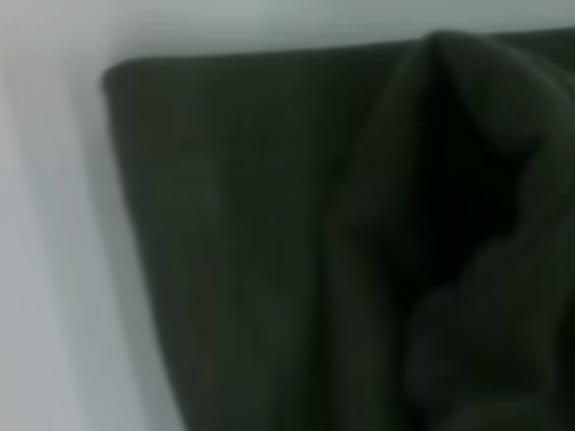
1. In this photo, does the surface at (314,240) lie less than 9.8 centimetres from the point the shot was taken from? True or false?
false
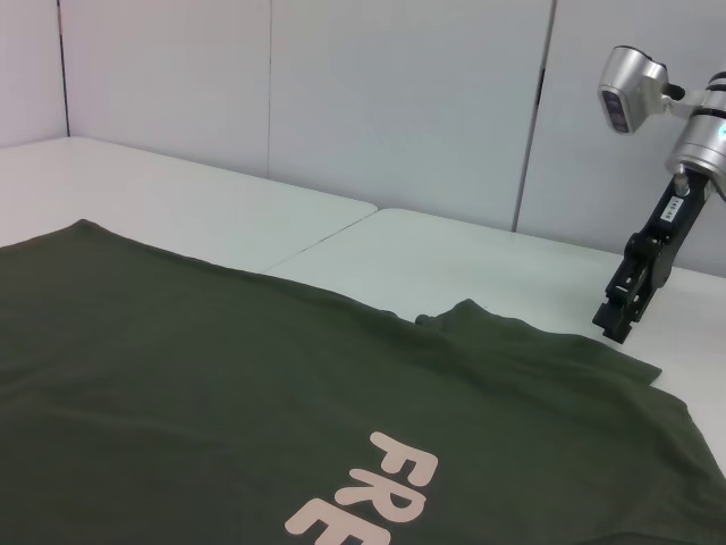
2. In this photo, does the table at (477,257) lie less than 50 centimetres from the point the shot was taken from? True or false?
false
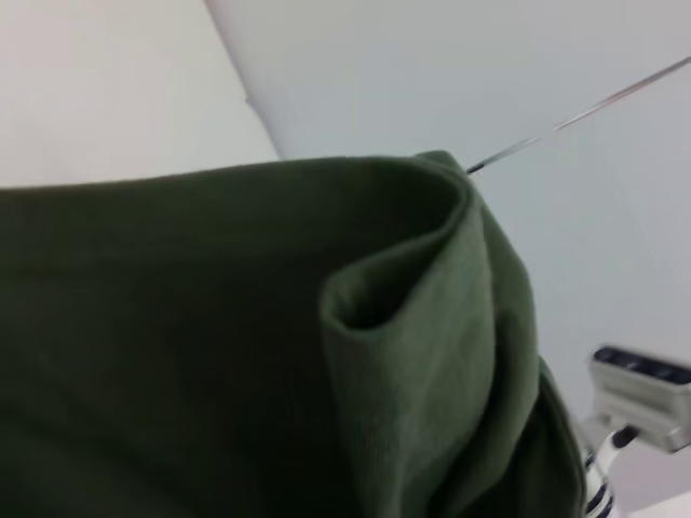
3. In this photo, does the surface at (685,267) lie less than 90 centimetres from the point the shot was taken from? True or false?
true
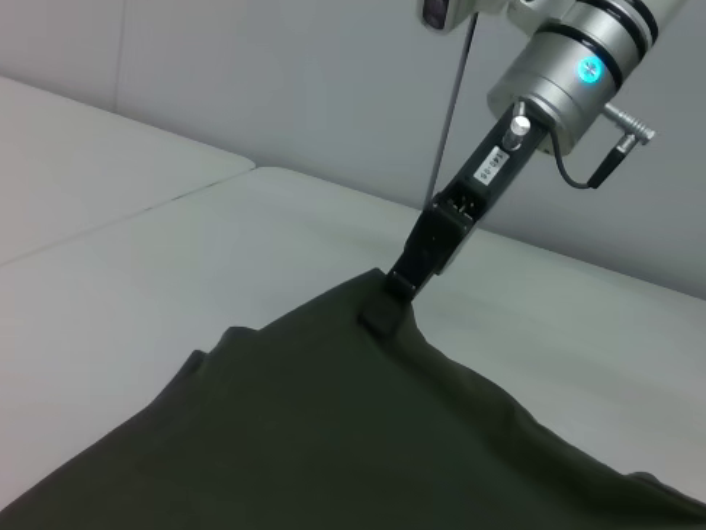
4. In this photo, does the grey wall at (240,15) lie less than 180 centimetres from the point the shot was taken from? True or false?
true
